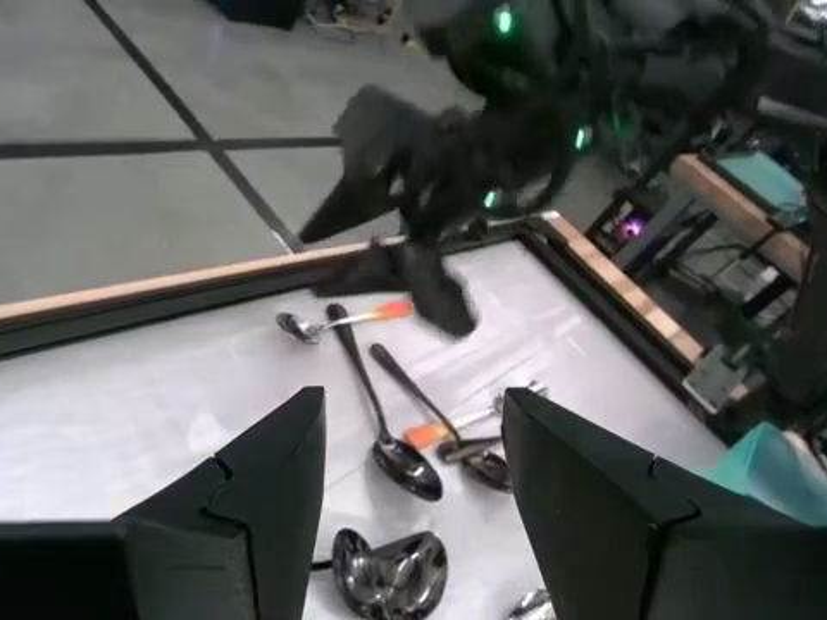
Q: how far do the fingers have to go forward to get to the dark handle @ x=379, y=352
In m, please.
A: 0.353 m
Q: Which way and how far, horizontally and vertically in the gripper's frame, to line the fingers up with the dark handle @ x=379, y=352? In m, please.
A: right 0.002 m / down 0.142 m
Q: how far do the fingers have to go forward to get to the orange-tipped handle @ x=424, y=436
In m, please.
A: 0.292 m
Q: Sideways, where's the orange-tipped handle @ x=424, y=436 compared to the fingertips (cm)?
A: right 3.7 cm
